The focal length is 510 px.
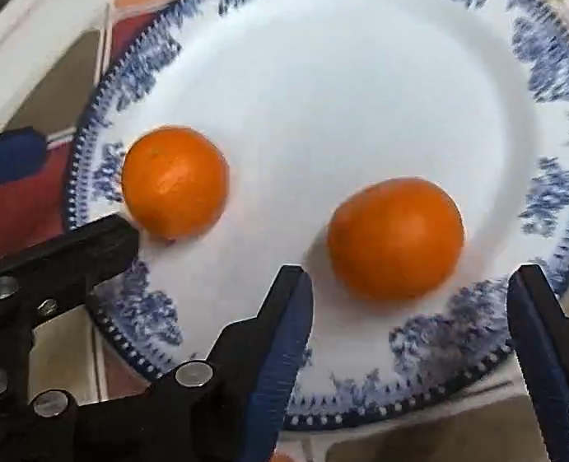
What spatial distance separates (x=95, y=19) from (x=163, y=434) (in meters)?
0.272

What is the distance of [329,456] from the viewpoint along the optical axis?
151 millimetres

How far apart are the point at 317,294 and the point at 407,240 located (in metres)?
0.047

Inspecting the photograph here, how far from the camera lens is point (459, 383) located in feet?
0.440

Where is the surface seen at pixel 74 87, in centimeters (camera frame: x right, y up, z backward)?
(-11.8, 7.1, -25.4)

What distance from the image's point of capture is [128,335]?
0.172m

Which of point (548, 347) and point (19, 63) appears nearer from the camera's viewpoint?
point (548, 347)

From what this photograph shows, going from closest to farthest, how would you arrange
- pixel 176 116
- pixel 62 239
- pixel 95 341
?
pixel 62 239 < pixel 95 341 < pixel 176 116

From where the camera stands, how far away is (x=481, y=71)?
0.592 feet

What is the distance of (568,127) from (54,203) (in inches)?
8.75

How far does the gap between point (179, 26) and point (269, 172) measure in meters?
0.096

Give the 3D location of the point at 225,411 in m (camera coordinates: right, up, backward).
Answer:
(-0.011, -0.029, -0.078)

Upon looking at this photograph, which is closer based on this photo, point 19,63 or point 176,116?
point 176,116

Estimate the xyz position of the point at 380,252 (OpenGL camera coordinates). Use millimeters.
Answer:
(25, -6, -133)

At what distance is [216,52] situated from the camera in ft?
0.740

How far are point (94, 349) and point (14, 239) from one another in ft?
0.253

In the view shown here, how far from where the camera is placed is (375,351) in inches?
5.88

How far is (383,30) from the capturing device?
0.667 ft

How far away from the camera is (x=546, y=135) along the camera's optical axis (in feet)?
0.517

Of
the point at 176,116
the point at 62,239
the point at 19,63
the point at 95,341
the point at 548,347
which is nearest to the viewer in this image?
the point at 548,347

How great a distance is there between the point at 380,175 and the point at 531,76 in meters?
0.070

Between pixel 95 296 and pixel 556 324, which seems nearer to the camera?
pixel 556 324

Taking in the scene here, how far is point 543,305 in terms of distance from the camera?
0.279ft
